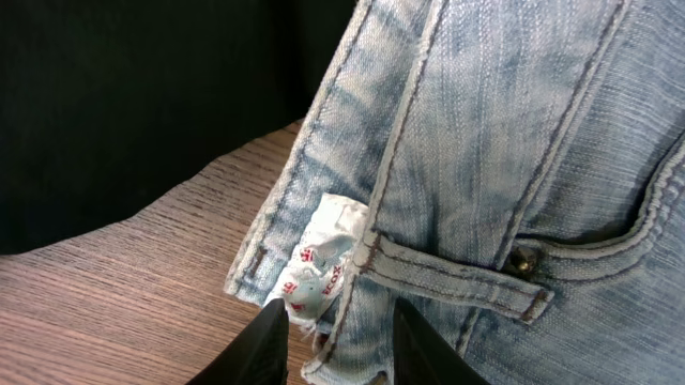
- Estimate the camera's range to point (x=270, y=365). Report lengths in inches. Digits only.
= 3.0
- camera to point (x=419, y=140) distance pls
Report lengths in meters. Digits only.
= 0.089
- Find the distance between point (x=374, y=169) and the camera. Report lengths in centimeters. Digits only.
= 9.2
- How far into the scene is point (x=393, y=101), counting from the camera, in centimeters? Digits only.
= 8.7
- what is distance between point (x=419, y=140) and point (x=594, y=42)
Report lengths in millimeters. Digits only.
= 53
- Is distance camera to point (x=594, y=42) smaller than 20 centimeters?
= yes
